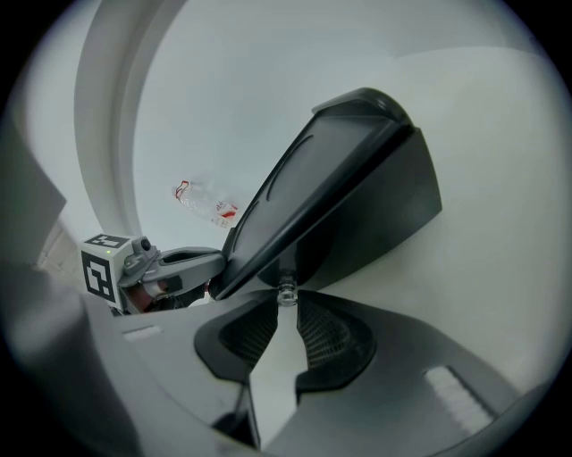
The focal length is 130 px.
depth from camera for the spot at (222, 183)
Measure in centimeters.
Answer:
approx. 42 cm
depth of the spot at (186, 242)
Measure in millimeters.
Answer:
approx. 635 mm
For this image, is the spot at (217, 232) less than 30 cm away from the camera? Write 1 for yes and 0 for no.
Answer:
0
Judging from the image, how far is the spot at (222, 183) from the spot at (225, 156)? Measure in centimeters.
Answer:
approx. 9 cm
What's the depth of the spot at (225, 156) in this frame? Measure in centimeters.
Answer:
approx. 36 cm
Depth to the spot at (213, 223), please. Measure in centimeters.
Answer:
approx. 42 cm
